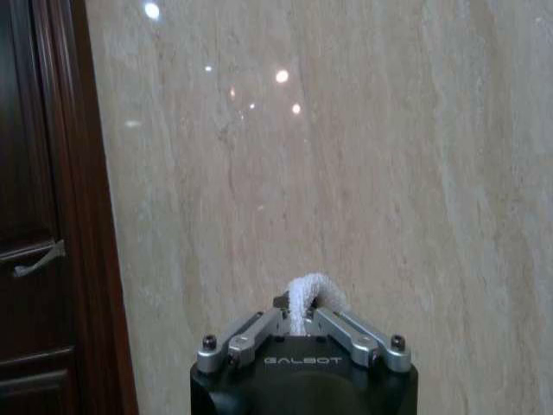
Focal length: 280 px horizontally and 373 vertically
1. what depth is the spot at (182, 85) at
31.6 cm
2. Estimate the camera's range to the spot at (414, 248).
27.5 cm
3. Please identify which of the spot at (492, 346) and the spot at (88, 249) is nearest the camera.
the spot at (492, 346)
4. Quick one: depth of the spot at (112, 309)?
31.2 cm
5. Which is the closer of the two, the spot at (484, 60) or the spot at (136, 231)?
the spot at (484, 60)
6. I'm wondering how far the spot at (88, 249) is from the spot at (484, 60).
43.9 cm
